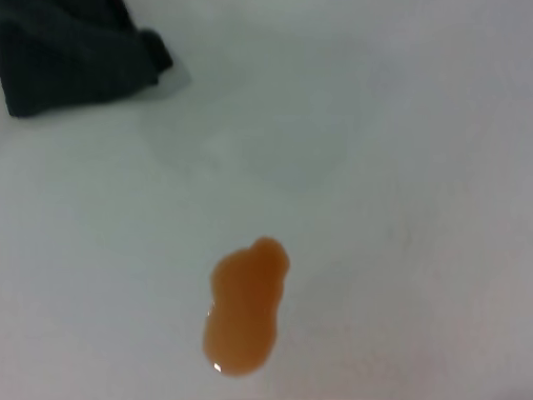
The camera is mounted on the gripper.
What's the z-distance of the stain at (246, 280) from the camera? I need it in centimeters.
32.6 cm
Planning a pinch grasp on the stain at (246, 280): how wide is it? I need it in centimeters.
3.2 cm
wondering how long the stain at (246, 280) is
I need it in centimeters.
6.8 cm
